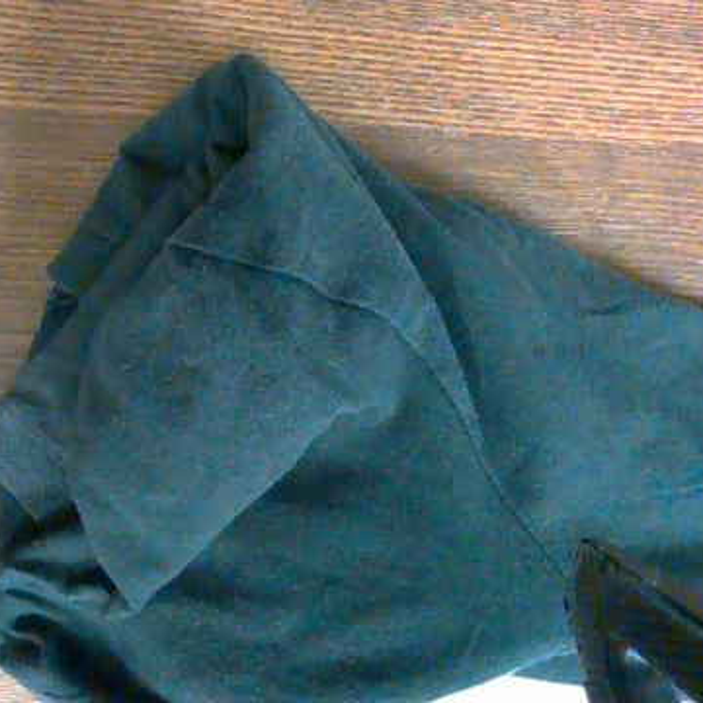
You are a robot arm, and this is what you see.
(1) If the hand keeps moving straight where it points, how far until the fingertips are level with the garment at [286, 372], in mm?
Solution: Roughly 88 mm ahead of the tips.
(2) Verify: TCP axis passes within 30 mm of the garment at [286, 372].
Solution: Yes.
